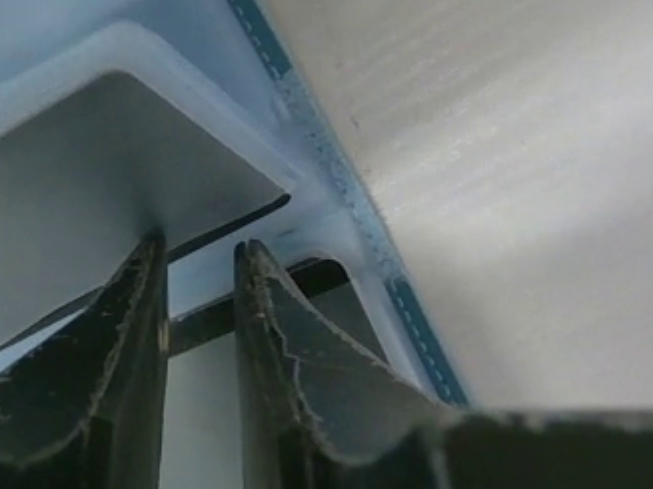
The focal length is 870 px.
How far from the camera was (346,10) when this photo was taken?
0.149m

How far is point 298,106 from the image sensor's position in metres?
0.153

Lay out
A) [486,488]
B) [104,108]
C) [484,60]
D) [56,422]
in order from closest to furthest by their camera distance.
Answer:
[486,488]
[56,422]
[104,108]
[484,60]

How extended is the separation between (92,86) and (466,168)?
72mm

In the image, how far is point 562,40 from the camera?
146 mm

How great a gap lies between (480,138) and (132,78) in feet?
0.219

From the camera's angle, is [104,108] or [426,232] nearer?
[104,108]

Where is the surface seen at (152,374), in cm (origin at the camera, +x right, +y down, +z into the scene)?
(-2.5, 1.8, 12.4)

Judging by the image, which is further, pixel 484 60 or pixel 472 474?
pixel 484 60

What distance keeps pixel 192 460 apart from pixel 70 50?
3.20 inches

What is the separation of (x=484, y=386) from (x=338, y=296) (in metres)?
0.032

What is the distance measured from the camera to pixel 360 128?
0.507 feet

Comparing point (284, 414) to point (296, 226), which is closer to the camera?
point (284, 414)

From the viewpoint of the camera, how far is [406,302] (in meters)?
0.163

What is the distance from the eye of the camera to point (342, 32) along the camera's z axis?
0.150 metres

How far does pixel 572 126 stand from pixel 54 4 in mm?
92

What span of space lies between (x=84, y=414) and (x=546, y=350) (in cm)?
10.5

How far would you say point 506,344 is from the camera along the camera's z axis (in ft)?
0.533

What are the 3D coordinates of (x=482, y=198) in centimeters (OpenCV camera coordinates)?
(2.6, -0.8, 15.5)

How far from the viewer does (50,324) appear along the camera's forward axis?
0.533 ft

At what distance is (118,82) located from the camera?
10.9cm

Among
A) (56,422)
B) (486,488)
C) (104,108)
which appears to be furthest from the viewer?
(104,108)

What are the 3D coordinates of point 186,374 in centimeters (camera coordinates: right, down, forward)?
(-2.7, 2.4, 16.3)
